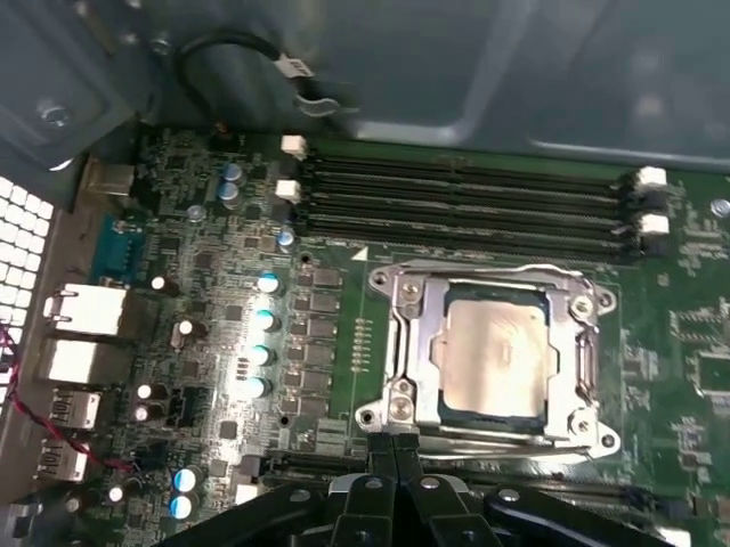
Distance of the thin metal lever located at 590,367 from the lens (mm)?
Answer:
Around 176 mm.
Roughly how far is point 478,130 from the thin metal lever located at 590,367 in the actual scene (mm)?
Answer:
About 106 mm, straight-line.
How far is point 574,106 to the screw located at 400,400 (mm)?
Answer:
About 129 mm apart.
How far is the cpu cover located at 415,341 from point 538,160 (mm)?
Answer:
Roughly 98 mm in a straight line.
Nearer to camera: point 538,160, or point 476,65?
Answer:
I'd say point 476,65.
